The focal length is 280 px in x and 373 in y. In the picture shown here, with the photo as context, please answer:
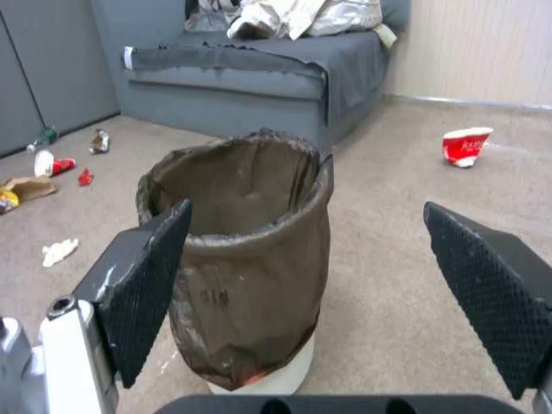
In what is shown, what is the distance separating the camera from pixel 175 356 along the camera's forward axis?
503mm

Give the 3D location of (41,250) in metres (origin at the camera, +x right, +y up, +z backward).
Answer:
(-0.666, -0.077, -0.795)

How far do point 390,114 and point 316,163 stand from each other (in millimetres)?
1073

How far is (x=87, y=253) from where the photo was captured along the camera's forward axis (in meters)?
0.764

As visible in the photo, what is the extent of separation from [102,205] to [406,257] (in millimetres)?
945

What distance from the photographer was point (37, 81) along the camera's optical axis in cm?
145.9

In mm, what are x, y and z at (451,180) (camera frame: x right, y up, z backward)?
(528, 76, -851)

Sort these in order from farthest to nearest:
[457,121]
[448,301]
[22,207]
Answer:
[457,121], [22,207], [448,301]

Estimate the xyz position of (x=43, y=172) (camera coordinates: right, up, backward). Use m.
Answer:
(-0.957, 0.131, -1.151)

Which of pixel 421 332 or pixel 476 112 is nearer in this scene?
pixel 421 332

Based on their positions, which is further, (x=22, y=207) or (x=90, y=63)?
(x=90, y=63)

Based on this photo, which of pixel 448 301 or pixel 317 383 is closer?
pixel 317 383

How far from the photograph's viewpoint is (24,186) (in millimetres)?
1037

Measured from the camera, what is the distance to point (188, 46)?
1198mm

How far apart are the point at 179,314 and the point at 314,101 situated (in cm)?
75.1

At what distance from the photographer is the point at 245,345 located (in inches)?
12.96

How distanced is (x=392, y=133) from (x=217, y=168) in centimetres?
89.9

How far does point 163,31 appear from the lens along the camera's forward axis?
1.696 metres

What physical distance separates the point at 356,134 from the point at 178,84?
841 millimetres

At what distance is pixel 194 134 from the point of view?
4.569 feet

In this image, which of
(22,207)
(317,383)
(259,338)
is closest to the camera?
(259,338)

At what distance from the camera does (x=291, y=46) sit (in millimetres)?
1031

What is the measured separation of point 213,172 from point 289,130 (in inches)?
24.59
